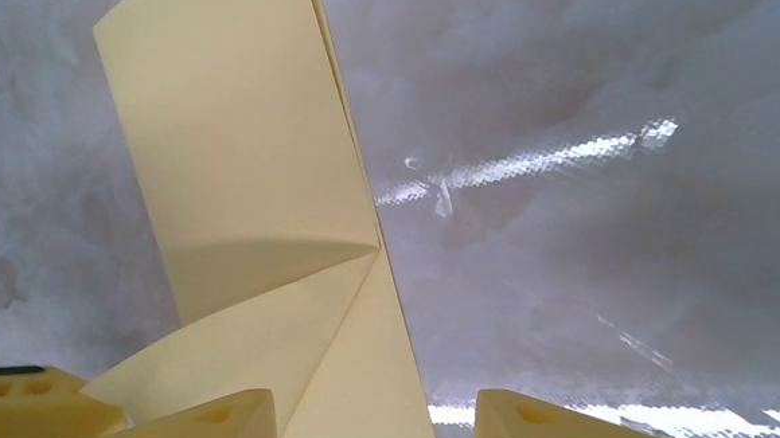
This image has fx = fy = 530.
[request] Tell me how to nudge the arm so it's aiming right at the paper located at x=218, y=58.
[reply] 0.049 metres to the left, 0.044 metres up
